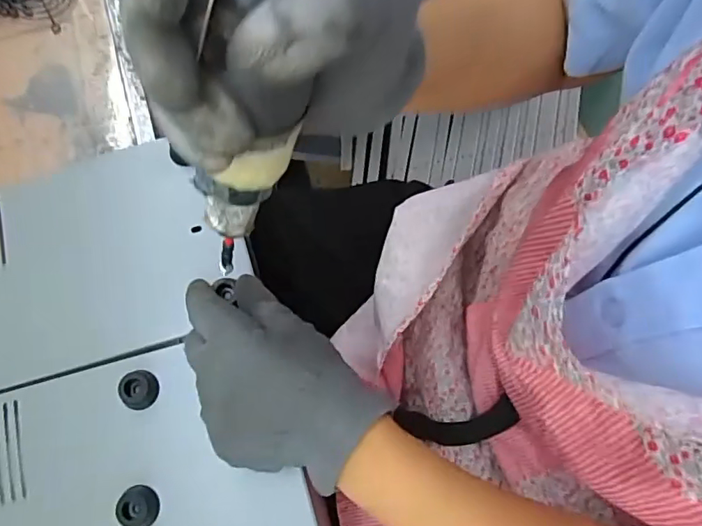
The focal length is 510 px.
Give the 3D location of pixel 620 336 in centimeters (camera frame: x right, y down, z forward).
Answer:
(11.2, 3.2, 23.3)

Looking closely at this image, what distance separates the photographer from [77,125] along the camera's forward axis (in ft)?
1.31

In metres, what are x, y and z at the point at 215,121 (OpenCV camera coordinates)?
(-0.046, -0.046, 0.167)

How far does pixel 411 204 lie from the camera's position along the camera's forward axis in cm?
49.8

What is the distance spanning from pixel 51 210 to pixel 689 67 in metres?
0.36

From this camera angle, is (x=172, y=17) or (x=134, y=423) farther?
(x=134, y=423)

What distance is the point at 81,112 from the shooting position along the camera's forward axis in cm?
40.3

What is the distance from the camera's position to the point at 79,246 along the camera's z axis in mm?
345

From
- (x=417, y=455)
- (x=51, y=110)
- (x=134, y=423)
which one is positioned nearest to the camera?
(x=417, y=455)

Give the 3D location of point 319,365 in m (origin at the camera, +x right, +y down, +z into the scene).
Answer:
(-0.018, 0.055, 0.271)

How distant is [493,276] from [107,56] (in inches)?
14.78

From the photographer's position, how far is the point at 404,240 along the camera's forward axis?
0.48 meters

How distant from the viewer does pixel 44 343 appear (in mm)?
322

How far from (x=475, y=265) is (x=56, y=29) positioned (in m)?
0.43

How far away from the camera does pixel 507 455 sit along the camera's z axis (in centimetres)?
39.2

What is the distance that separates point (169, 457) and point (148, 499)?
1.05 inches

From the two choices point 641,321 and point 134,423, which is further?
point 134,423

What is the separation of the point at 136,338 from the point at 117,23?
287mm

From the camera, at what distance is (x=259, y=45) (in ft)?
0.46

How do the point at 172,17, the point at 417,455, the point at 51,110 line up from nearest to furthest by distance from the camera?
the point at 172,17 → the point at 417,455 → the point at 51,110

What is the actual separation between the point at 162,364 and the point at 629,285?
0.26 m

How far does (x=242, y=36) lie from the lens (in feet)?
0.46

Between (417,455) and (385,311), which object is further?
(385,311)
